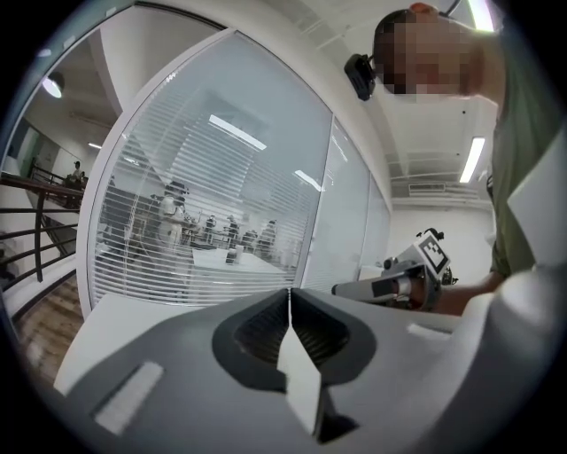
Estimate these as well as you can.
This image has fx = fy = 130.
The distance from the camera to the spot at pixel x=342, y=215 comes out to 1.1 meters.
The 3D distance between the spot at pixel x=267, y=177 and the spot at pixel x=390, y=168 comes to 3.8 meters.
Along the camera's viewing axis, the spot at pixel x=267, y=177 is 0.6 meters out.
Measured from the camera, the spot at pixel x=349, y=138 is 1.2 meters away.
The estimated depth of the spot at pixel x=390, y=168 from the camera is 2.8 meters.
